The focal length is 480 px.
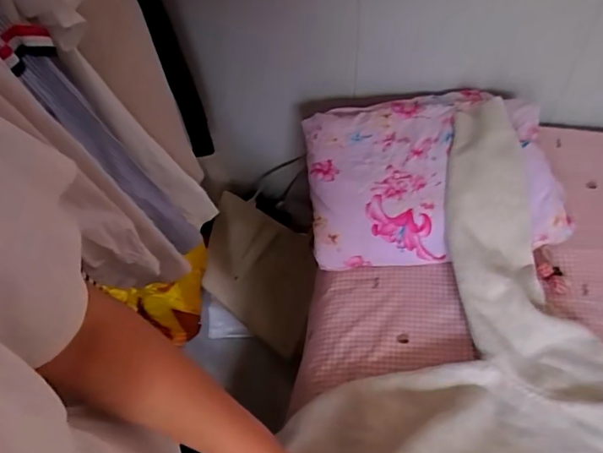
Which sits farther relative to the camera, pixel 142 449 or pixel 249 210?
pixel 249 210

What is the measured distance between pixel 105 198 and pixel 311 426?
39.3 centimetres

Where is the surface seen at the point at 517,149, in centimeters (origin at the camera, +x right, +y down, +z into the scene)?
(35.1, -12.6, 78.3)

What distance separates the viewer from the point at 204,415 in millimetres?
391

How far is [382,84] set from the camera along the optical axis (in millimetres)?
984

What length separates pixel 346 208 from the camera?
0.786 meters

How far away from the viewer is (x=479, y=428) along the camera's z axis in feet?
2.001

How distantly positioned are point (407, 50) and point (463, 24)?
120 mm

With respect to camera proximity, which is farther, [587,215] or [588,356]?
[587,215]

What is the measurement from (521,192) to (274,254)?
61.1cm

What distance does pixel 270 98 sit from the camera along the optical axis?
1086mm

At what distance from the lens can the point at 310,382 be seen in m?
0.715

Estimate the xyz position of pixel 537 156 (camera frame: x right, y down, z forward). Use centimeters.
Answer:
(38.0, -11.2, 77.5)

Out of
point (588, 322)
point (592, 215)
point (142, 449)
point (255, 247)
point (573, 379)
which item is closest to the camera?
point (142, 449)

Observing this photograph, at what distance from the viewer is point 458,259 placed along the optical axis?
742 millimetres

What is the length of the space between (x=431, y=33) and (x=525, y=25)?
14.5 centimetres

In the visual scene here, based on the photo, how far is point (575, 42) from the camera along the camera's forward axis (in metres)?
0.801

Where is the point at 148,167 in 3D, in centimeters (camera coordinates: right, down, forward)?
(-20.2, -7.7, 63.4)

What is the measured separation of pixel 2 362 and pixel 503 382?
61.1 centimetres

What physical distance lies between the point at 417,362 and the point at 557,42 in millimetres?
572

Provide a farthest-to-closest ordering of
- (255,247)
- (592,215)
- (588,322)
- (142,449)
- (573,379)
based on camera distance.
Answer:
(255,247)
(592,215)
(588,322)
(573,379)
(142,449)

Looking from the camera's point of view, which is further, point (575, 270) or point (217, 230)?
point (217, 230)

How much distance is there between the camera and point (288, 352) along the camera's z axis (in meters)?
1.191
